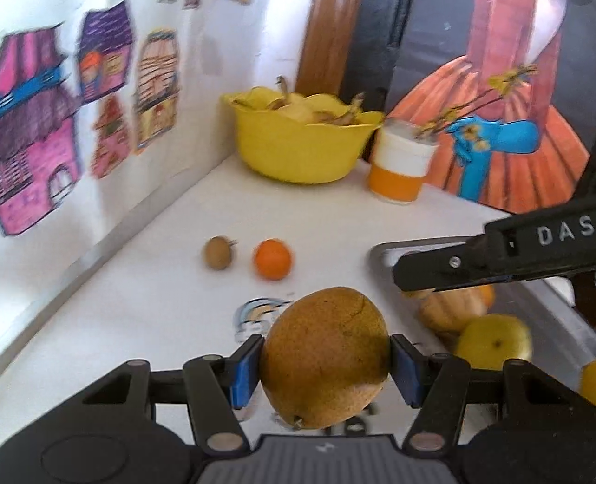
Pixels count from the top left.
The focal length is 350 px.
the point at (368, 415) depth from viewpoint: 18.4 centimeters.
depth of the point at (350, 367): 11.2 centimeters.
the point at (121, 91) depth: 20.8 centimeters.
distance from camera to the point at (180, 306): 23.4 centimeters.
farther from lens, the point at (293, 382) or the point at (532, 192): The point at (532, 192).
